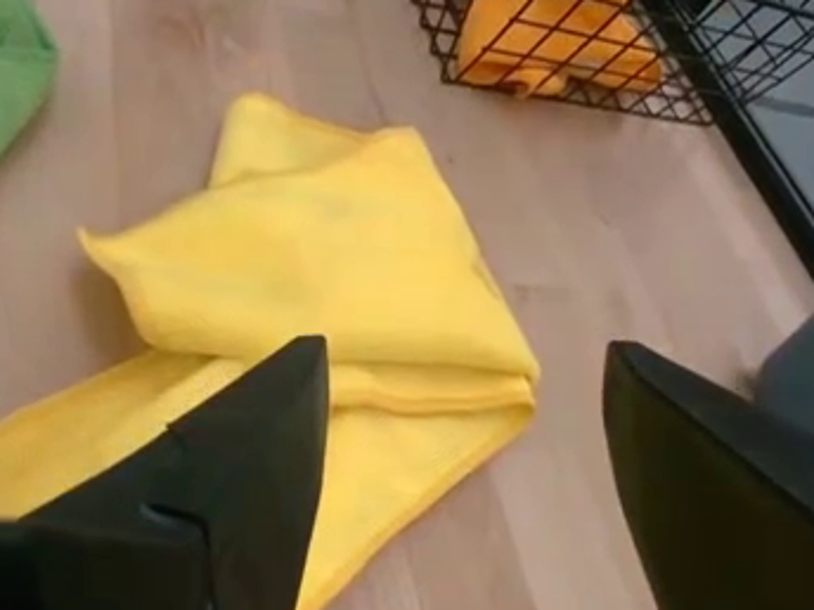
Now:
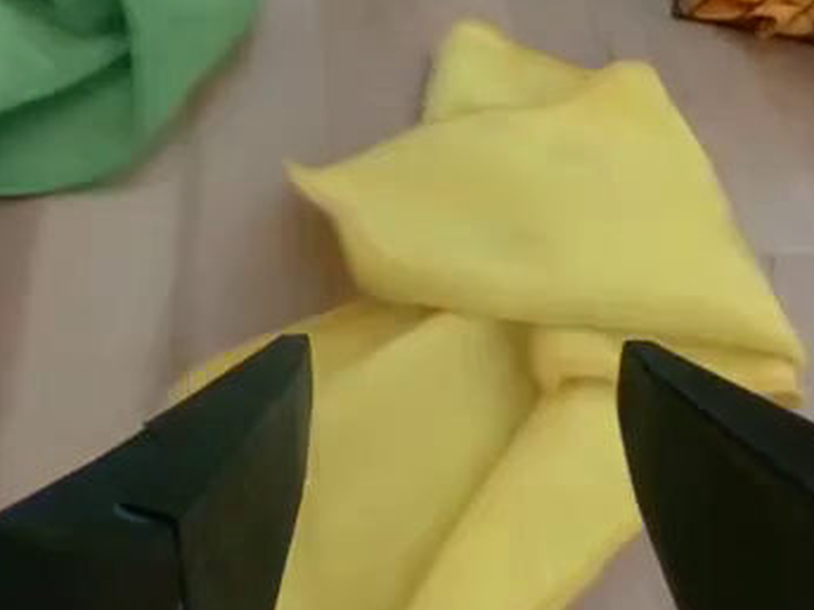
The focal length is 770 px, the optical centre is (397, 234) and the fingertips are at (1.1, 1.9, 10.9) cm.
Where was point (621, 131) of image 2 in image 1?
[385, 188]
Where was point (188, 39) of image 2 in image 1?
out of view
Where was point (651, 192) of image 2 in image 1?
[409, 241]
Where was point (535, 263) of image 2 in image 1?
[304, 309]
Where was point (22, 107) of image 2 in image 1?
out of view
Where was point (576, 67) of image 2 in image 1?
[351, 131]
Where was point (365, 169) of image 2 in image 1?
[152, 233]
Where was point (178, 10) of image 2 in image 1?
out of view
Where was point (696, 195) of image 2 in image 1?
[449, 240]
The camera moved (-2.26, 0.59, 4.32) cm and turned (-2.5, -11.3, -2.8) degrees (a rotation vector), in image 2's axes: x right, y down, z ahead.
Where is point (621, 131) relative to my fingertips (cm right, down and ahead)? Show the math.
Match in image 1: (385, 188)
Lens distortion: small
Without the rotation = (385, 188) rotated by (2.5, 11.3, 2.8) degrees = (542, 156)
Disparity in x = 542 - 621 = -79 px
Pixels from centre = 542 - 397 = 145 px
Depth = (focal length × move right - pixels from centre × move ahead) / disparity = (770 × (-2.26) - 145 × 4.32) / (-79) = (-1740.2 - 626.4) / (-79) = -2366.6 / (-79) = 30.0 cm
Right of the camera = (x - centre x) × depth / focal length = (621 - 397) × 30.0 / 770 = 8.7 cm
Down from the camera = (y - centre y) × depth / focal length = (131 - 234) × 30.0 / 770 = -4.0 cm
From the fingertips = (right, down, depth) - fingertips = (8.7, -4.0, 30.0) - (1.1, 1.9, 10.9) = (7.6, -5.9, 19.1) cm
Between the fingers? no
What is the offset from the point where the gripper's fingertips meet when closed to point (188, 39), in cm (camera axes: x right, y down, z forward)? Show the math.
Match in image 1: out of view, so can't triangulate
Estimated depth ≈ 26.5 cm
Right of the camera = (x - centre x) × depth / focal length = (188 - 397) × 26.5 / 770 = -7.2 cm
Down from the camera = (y - centre y) × depth / focal length = (39 - 234) × 26.5 / 770 = -6.7 cm
From the fingertips = (right, down, depth) - fingertips = (-7.2, -6.7, 26.5) - (1.1, 1.9, 10.9) = (-8.3, -8.6, 15.6) cm
Between the fingers? no
